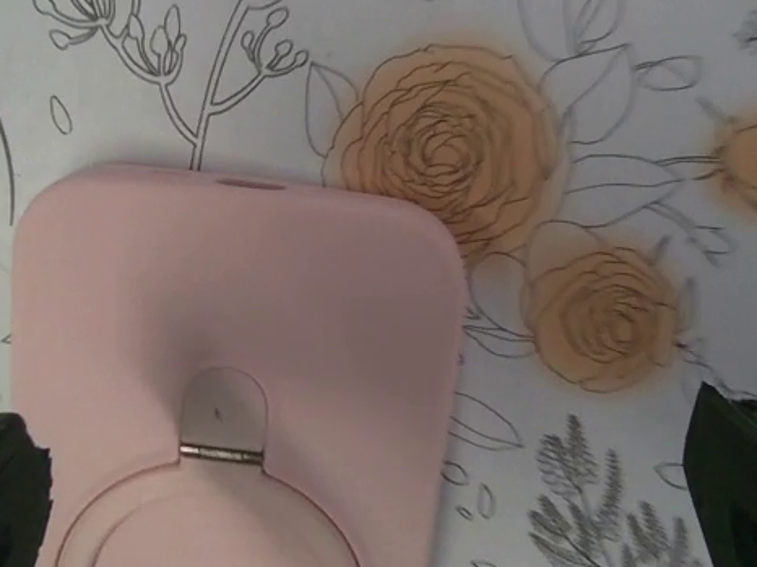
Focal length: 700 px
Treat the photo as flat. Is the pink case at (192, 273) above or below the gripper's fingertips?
above
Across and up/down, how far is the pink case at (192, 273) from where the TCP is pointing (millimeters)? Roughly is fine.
left by 32 mm and up by 9 mm
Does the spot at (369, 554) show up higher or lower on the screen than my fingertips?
lower
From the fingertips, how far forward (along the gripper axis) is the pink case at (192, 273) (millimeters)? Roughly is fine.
roughly 30 mm
